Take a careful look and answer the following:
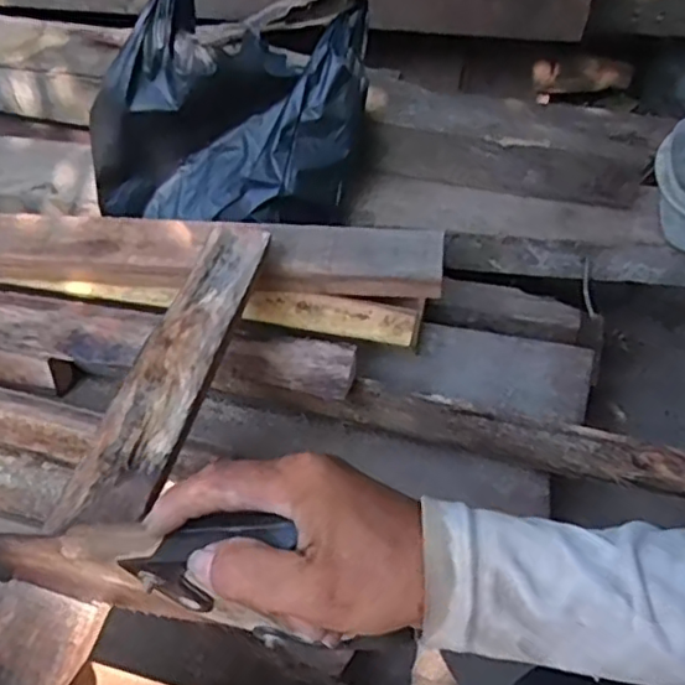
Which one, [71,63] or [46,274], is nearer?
[46,274]

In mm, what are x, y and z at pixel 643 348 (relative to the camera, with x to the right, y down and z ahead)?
(425, 9, 1039)

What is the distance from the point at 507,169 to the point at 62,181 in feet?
1.811

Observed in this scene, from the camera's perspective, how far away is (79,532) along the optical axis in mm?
381

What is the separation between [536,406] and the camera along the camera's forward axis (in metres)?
0.777

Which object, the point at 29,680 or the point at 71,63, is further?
the point at 71,63

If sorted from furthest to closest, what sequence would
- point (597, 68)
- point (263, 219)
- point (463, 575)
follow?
point (597, 68) > point (263, 219) > point (463, 575)

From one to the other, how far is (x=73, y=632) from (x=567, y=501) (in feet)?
2.276

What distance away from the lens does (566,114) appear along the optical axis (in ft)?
3.497

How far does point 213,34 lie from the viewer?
974mm

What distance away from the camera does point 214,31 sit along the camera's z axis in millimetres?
975

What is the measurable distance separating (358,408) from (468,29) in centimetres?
56.6

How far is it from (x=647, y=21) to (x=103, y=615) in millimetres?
1088

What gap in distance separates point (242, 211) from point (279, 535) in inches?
21.39

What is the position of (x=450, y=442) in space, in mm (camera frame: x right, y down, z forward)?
(110, 103, 750)

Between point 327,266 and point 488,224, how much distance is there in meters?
0.211

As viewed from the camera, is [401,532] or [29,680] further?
[29,680]

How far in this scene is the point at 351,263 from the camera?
0.748m

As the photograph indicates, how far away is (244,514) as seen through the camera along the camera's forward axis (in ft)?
1.089

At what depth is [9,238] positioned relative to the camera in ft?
2.635

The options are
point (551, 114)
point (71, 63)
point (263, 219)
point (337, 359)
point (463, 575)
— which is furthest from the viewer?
point (551, 114)

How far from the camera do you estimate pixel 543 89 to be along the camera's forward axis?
127.5 centimetres

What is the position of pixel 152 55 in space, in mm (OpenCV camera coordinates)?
(-188, -284, 734)
